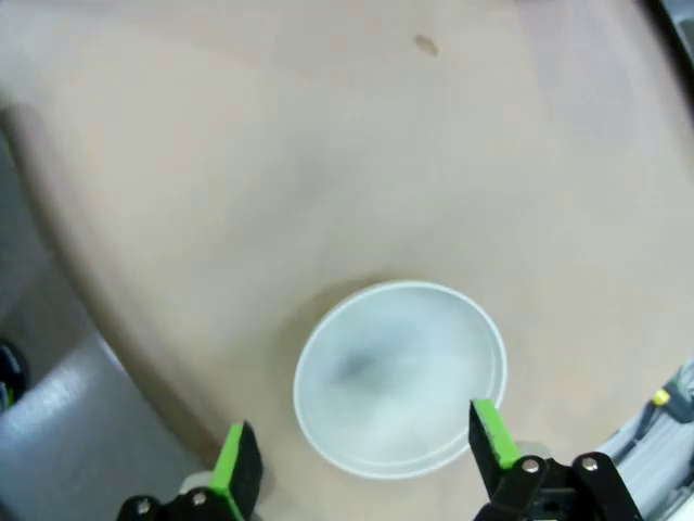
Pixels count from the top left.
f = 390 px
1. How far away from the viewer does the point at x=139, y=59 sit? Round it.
That's 18 centimeters.
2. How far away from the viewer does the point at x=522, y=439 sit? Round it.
That's 29 centimeters.
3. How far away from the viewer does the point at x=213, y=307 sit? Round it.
That's 22 centimeters.
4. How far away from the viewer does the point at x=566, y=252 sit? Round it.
That's 27 centimeters.
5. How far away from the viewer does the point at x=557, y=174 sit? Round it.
That's 25 centimeters.
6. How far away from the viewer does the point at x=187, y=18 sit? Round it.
That's 18 centimeters.
